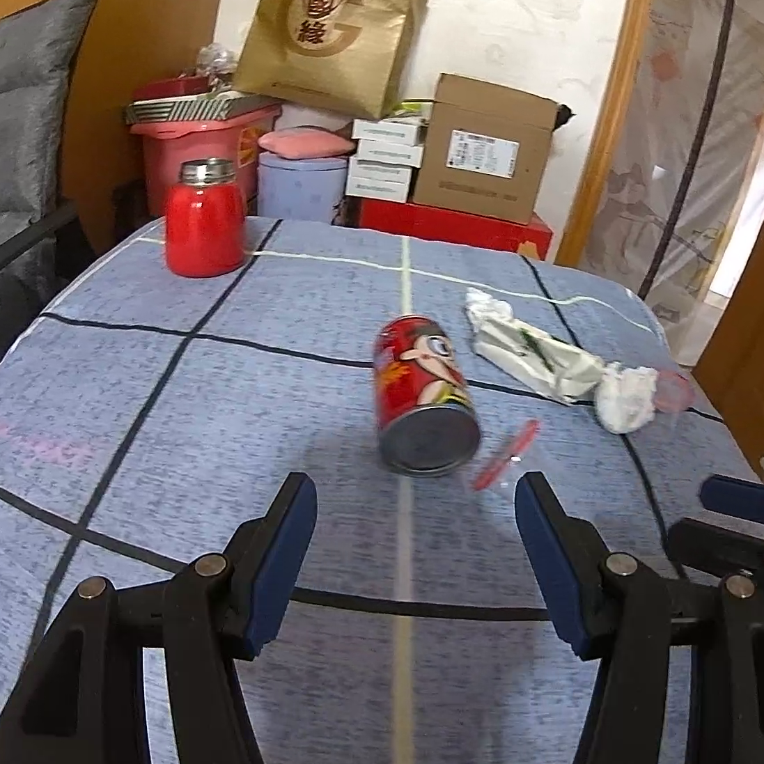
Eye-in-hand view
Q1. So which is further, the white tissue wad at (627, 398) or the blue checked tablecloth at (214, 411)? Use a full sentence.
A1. Of the white tissue wad at (627, 398) and the blue checked tablecloth at (214, 411), the more distant from the viewpoint is the white tissue wad.

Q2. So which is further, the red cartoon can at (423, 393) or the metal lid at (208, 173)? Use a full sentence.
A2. Of the red cartoon can at (423, 393) and the metal lid at (208, 173), the more distant from the viewpoint is the metal lid.

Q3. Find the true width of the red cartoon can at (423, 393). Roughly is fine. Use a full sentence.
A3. From the image, the width of the red cartoon can at (423, 393) is estimated at 5 centimetres.

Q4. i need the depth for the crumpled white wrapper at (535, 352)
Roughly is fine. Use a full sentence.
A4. The range from the camera to the crumpled white wrapper at (535, 352) is 29 centimetres.

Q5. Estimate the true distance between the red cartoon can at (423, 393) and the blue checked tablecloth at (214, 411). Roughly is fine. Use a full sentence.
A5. The red cartoon can at (423, 393) and the blue checked tablecloth at (214, 411) are 12 centimetres apart.

